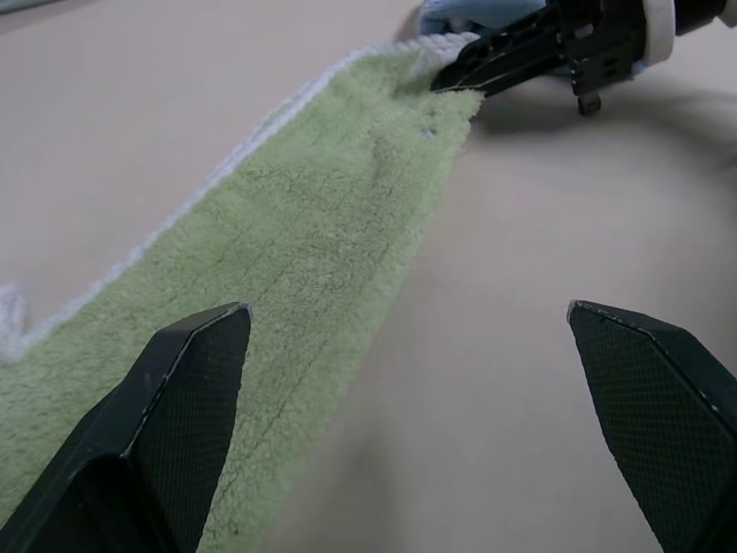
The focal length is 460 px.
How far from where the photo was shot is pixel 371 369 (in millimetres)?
161

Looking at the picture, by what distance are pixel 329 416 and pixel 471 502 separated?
5.1cm

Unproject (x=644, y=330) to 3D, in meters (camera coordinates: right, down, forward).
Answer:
(0.046, 0.009, 0.076)

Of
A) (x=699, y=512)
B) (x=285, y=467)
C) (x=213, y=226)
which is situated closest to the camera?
(x=699, y=512)

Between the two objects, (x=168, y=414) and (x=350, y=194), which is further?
(x=350, y=194)

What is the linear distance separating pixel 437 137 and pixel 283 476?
175mm

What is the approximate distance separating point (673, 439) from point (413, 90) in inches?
9.35

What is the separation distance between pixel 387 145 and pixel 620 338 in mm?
168

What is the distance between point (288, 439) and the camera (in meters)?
0.139

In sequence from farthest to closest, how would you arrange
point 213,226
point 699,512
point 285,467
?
1. point 213,226
2. point 285,467
3. point 699,512

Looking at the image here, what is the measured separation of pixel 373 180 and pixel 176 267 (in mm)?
94

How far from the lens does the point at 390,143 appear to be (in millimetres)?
229

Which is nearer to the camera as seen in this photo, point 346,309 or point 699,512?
point 699,512

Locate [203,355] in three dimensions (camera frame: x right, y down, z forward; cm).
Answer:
(-2.8, 1.3, 7.6)

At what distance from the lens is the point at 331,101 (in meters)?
0.255

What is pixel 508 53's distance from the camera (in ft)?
0.794

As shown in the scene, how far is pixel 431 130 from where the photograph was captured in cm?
23.9

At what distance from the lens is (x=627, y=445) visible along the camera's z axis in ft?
0.263

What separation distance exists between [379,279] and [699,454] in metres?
0.127

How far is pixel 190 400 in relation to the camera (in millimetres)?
70

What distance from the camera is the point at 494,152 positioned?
0.245 metres

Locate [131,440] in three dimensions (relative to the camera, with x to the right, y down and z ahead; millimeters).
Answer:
(-29, 20, 56)
